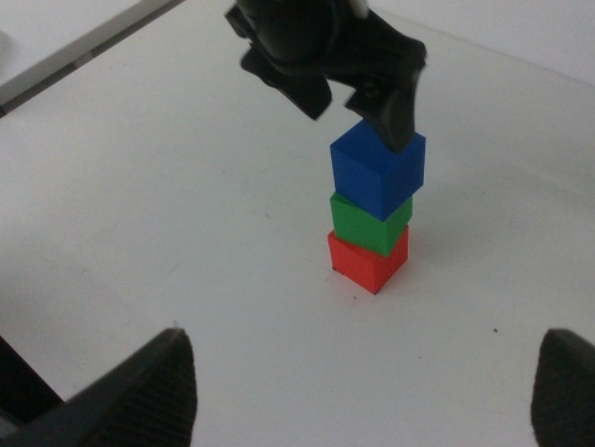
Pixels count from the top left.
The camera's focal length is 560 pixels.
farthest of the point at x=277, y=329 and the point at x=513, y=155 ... the point at x=513, y=155
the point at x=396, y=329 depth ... 46.9 cm
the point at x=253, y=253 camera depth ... 53.5 cm
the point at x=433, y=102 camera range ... 62.8 cm
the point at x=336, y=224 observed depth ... 45.9 cm
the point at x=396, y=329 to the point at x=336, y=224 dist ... 10.3 cm
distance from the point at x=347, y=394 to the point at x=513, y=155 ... 30.1 cm
